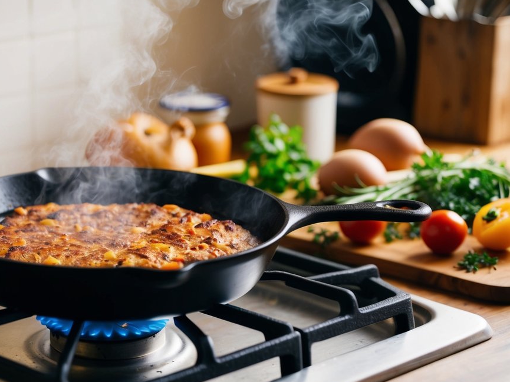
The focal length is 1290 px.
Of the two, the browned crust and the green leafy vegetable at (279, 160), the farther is the green leafy vegetable.
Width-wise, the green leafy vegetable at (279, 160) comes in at 9.4 centimetres.
